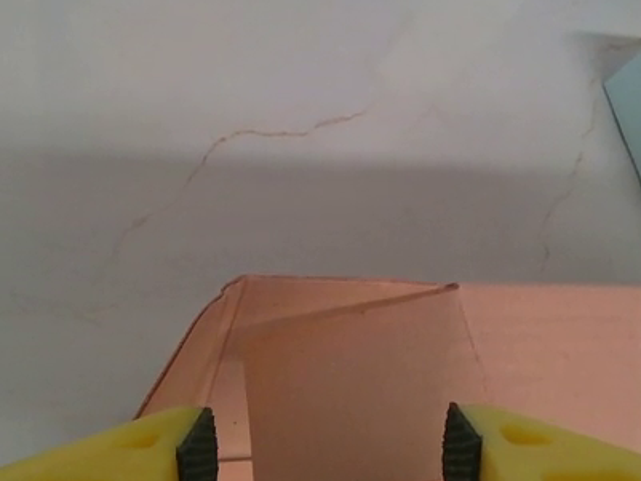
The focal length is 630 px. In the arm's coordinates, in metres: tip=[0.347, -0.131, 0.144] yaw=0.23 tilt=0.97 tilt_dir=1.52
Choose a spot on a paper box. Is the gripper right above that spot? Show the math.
Paper box: at (328, 379)
Where the gripper would land: (280, 453)
Offset right in the image ≈ 0.008 m
Offset up in the image ≈ 0.013 m
Image right, in the arm's axes = (cos(yaw), sin(yaw)) = (cos(0.23), sin(0.23)) = (0.974, 0.228)
Image up, in the arm's axes = (-sin(yaw), cos(yaw)) = (-0.228, 0.974)
Move = offset right × image right + offset up × image up = 0.008 × (0.974, 0.228) + 0.013 × (-0.228, 0.974) = (0.005, 0.014) m
Goal = tip + move = (0.347, -0.131) + (0.005, 0.014) = (0.352, -0.117) m
Length of the move = √(0.005² + 0.014²) = 0.015 m
Lined up (within 0.02 m)? 0.015 < 0.02, so yes
